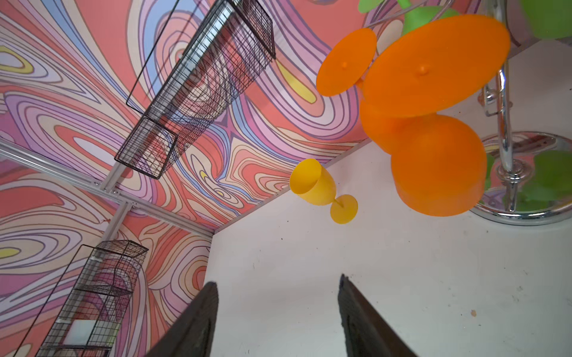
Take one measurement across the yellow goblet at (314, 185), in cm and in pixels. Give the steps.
Physical span ≈ 18.8 cm
Edges: (295, 166), (350, 221)
Apparent span = √((350 − 295)² + (221 − 166)²) = 78 px
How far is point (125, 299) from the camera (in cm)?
65.8
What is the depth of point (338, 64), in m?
0.235
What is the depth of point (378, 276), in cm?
39.1
